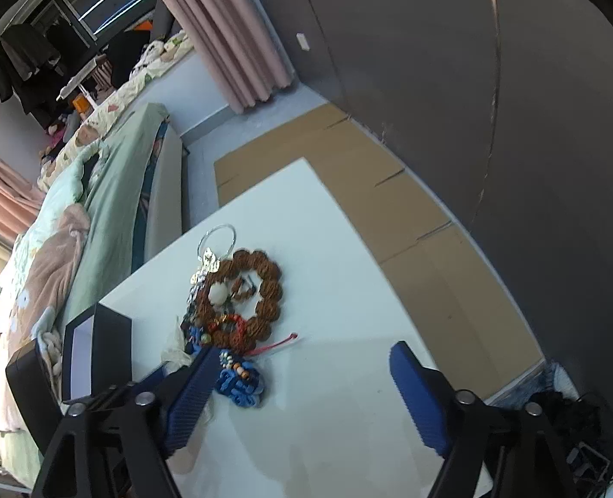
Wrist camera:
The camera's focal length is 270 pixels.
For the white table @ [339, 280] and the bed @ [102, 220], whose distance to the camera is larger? The bed is further away.
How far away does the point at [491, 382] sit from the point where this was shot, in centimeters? 43.8 cm from the camera.
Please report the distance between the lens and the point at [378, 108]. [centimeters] That's 79.3 cm.
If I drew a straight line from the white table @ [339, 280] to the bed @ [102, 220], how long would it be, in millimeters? It's about 650 mm.
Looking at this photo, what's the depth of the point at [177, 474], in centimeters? Looks like 16.1 cm.
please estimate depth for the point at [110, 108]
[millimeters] The point at [110, 108] sits about 1146 mm away.
